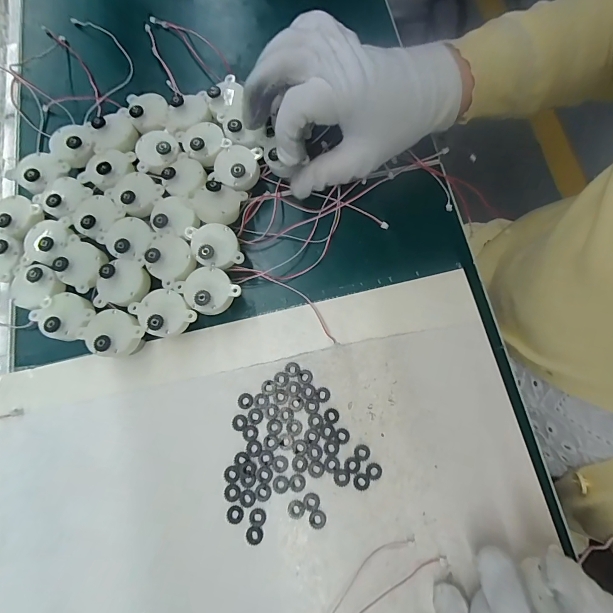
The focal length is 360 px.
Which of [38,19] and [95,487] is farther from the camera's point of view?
[38,19]

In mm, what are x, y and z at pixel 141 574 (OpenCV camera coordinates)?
(-101, 167, 231)

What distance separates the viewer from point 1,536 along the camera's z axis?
24.5 cm

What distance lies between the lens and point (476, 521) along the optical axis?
0.21 m

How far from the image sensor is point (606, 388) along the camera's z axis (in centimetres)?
18.7

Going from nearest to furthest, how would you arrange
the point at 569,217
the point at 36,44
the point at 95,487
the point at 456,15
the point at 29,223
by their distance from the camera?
1. the point at 569,217
2. the point at 95,487
3. the point at 29,223
4. the point at 36,44
5. the point at 456,15

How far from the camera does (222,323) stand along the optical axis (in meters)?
0.27

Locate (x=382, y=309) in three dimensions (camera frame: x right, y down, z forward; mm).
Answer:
(57, 2, 260)

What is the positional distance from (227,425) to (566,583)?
8.05 inches

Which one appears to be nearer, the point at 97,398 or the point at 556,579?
the point at 556,579

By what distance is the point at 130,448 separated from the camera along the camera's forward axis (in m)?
0.25

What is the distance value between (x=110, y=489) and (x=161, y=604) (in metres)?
0.08

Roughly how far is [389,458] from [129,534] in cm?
17.2

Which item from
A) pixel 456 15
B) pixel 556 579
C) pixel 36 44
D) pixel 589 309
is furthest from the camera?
pixel 456 15

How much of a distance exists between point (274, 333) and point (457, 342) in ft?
0.43

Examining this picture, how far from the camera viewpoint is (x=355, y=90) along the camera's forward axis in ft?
0.75

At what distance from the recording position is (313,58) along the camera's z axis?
0.739 feet

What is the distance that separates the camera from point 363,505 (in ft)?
0.74

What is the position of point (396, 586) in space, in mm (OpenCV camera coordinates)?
(55, 169, 211)

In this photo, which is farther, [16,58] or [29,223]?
[16,58]

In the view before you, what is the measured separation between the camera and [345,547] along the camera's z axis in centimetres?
22.3

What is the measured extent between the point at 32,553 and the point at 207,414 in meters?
0.13

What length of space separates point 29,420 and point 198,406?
11.8cm
